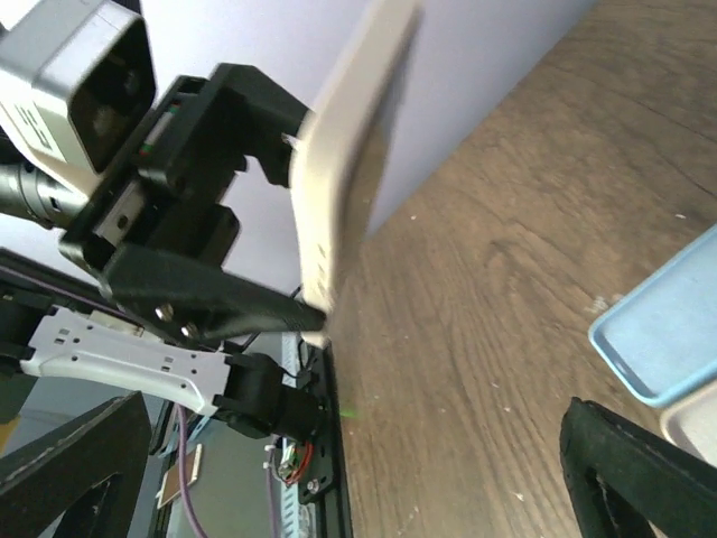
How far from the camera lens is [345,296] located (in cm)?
68.5

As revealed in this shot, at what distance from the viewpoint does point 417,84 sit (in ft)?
2.079

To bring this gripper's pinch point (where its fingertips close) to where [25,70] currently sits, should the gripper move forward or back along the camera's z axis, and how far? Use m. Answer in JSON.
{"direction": "forward", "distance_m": 0.024}

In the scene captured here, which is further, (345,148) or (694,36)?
(694,36)

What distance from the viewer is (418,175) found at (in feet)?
2.385

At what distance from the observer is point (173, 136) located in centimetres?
18.5

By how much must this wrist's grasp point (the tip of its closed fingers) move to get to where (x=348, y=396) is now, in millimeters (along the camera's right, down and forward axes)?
(-11, 129, 467)

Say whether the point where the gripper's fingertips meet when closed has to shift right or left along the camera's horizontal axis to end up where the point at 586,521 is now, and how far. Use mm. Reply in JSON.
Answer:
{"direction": "right", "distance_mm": 42}

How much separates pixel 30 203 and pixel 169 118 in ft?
0.275

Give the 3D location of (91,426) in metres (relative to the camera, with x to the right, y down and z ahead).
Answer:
(-0.046, 0.028, 0.076)

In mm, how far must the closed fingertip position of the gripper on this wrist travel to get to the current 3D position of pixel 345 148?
62

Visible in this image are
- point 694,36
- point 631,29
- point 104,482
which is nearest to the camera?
point 104,482

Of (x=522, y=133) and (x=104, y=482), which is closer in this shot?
(x=104, y=482)

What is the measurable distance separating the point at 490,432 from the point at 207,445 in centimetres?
63.4

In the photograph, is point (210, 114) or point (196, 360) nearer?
point (210, 114)

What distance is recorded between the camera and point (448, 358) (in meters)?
0.457

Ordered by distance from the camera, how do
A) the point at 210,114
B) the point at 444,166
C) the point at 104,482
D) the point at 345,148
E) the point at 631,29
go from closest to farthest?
1. the point at 104,482
2. the point at 345,148
3. the point at 210,114
4. the point at 631,29
5. the point at 444,166

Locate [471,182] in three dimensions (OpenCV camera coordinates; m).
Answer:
(0.148, -0.112, 0.564)

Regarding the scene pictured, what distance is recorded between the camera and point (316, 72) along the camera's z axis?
23.85 inches

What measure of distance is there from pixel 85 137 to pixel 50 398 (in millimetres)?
3504

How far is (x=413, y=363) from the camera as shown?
19.48 inches

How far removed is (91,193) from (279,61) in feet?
1.587

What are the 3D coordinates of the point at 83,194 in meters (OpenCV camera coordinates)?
(-0.114, -0.031, 0.182)

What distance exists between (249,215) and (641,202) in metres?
0.565

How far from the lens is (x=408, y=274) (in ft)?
1.913

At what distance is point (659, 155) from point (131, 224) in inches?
16.18

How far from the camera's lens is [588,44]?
1.666ft
